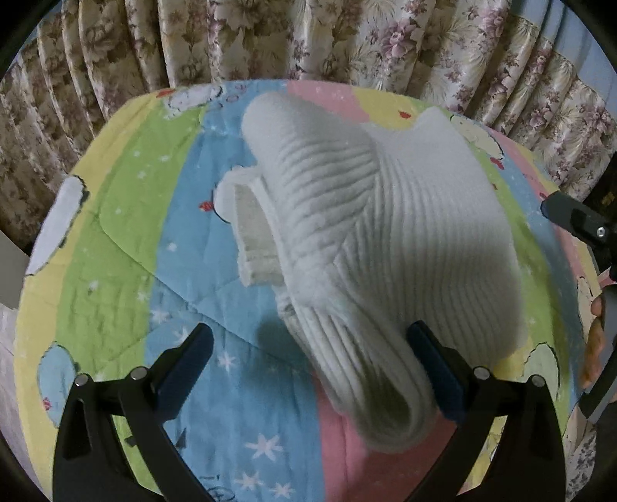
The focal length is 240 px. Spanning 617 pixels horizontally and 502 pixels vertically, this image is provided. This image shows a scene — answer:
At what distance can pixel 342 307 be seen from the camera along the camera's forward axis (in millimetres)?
90

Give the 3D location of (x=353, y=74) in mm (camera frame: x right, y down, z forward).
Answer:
(125, -502, 521)

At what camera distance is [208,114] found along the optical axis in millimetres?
257

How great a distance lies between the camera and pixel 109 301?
13.2cm

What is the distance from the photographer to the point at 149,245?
0.525 feet

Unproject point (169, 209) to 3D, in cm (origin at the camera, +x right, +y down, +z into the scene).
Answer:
(-12.0, -3.8, 17.8)

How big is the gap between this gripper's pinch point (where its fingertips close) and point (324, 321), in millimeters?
38

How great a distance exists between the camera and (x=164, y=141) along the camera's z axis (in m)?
0.22

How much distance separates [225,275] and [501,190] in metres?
0.38

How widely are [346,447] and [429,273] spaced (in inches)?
4.54

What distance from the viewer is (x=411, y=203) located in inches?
4.52

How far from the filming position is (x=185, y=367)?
7.6cm

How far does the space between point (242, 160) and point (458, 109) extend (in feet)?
2.13

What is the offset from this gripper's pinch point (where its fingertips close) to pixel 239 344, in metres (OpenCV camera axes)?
(-0.043, 0.022, 0.005)

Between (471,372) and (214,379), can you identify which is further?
(214,379)

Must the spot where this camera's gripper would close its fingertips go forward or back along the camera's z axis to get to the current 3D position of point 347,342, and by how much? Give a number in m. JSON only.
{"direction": "back", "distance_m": 0.041}

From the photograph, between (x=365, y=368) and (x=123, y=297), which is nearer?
(x=365, y=368)

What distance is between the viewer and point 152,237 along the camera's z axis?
163 mm

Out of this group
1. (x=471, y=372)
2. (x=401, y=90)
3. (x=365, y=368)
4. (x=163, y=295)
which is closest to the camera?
(x=471, y=372)

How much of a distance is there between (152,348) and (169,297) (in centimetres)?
3.8

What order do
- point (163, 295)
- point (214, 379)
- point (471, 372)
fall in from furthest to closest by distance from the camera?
1. point (163, 295)
2. point (214, 379)
3. point (471, 372)

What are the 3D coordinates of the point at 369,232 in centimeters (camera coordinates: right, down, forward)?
(2.7, -0.9, 10.1)

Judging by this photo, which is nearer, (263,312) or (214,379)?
(214,379)

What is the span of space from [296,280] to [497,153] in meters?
0.49

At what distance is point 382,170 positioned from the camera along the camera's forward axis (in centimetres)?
11.7

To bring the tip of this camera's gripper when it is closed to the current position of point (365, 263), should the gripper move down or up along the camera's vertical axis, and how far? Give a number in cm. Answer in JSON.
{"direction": "up", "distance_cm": 3.0}

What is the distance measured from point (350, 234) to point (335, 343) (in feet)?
0.15
